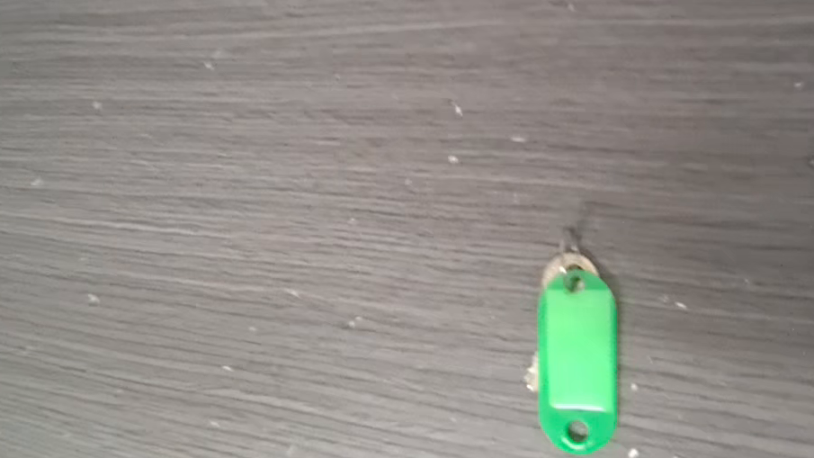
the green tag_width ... 2.2 cm.
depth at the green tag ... 17.2 cm.
